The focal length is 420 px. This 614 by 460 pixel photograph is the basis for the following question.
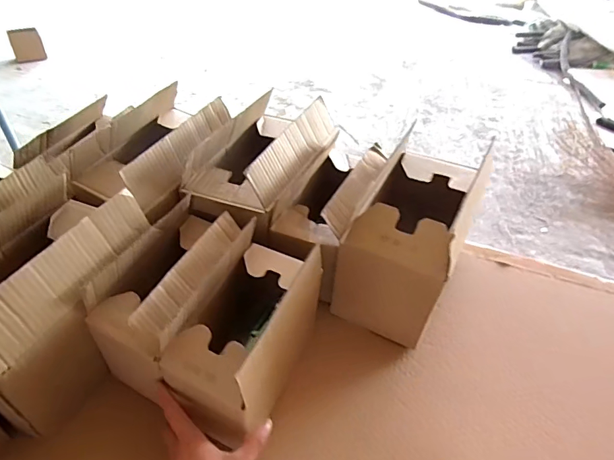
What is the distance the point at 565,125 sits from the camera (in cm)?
222.4

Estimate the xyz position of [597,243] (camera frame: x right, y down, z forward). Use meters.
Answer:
(1.241, 0.057, 1.910)

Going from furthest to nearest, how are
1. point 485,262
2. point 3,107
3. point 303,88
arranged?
1. point 303,88
2. point 3,107
3. point 485,262

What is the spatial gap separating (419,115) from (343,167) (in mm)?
2137

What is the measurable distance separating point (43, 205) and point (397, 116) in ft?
7.56

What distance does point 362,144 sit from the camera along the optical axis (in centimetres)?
235.3

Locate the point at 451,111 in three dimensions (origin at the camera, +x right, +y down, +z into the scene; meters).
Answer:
(0.886, -0.735, 2.691)

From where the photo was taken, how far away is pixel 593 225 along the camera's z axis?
6.668ft

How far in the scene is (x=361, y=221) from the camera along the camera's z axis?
535mm

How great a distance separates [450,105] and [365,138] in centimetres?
72.9

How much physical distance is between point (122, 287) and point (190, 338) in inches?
4.46

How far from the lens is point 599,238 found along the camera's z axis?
1931mm

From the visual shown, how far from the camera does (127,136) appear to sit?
23.99 inches

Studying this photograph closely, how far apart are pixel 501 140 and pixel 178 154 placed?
2313mm

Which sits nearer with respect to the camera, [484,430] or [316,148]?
[484,430]

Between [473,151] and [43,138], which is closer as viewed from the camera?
[43,138]

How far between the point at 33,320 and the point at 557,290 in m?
0.72

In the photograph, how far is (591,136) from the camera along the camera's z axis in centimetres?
225.6

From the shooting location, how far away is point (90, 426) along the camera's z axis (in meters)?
0.53

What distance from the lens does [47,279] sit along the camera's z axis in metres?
0.40

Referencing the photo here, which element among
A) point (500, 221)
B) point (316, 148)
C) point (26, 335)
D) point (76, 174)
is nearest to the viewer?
point (26, 335)

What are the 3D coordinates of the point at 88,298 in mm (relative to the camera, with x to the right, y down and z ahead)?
(-234, 73, 435)

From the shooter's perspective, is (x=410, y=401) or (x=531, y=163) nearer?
(x=410, y=401)
